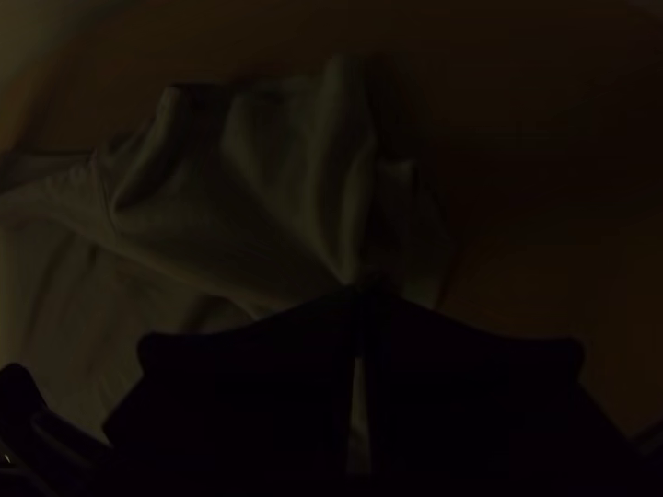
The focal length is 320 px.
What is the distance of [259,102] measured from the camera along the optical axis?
0.502 feet

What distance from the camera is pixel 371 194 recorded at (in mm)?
140

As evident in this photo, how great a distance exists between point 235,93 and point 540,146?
0.614 ft

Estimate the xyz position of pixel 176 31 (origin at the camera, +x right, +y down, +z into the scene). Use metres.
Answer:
(-0.154, -0.196, 0.220)

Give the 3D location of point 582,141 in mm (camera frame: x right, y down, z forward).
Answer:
(164, -66, 150)

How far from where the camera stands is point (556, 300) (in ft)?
0.485

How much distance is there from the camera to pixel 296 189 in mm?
145

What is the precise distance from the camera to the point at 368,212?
13.9 cm

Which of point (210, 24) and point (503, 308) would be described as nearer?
point (503, 308)

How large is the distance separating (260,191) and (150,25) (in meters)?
0.272

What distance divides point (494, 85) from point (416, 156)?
77mm

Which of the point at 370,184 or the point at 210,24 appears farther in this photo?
the point at 210,24

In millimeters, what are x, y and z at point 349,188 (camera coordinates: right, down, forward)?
(8, -27, 141)

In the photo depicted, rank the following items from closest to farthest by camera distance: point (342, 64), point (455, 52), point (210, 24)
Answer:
point (342, 64) → point (455, 52) → point (210, 24)

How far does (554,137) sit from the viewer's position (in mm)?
154

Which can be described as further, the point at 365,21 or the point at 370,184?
the point at 365,21

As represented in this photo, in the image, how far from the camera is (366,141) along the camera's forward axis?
0.472 feet

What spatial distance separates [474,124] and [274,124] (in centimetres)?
11.7

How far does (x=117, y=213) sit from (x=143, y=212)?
0.80 inches

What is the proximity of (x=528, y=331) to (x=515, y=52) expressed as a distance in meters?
0.187

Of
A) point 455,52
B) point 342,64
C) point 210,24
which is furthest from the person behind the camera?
point 210,24

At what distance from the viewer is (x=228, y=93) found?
15.9cm

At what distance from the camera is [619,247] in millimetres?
140
